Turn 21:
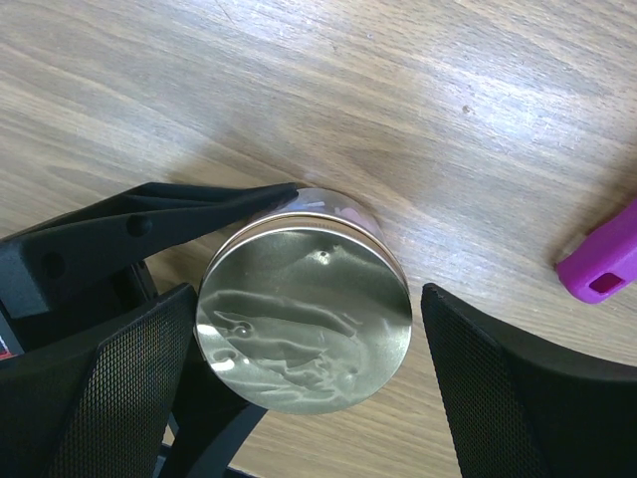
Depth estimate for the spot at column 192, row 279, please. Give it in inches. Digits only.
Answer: 9.2
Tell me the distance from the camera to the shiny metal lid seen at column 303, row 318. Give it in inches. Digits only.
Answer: 5.9
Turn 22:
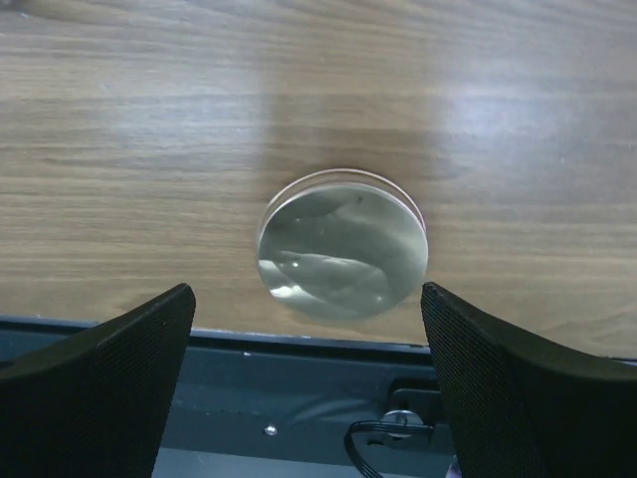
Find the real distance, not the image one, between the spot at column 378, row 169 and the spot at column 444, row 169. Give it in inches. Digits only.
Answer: 1.2
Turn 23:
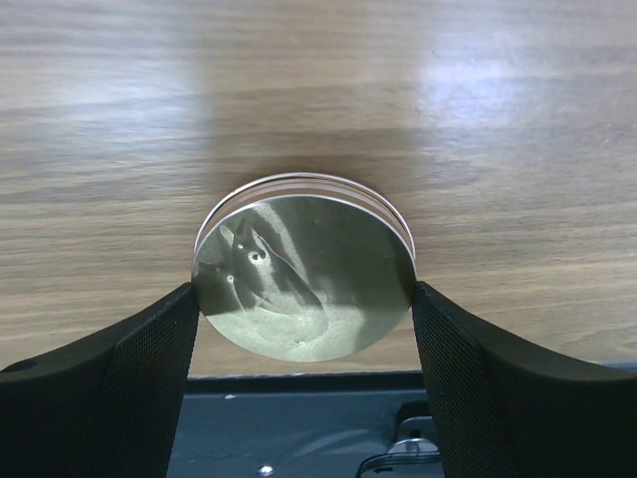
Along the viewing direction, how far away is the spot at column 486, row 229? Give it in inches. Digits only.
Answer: 6.0
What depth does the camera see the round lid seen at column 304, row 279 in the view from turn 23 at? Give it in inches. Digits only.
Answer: 5.2
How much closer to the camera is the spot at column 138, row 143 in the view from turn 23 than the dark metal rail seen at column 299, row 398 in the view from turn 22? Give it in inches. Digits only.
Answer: 5.6
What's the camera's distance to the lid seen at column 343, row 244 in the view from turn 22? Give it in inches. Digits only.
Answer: 7.2
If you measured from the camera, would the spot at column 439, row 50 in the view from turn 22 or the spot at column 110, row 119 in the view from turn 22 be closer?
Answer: spot at column 439, row 50 in the view from turn 22
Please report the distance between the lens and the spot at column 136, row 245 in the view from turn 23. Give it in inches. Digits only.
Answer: 6.1
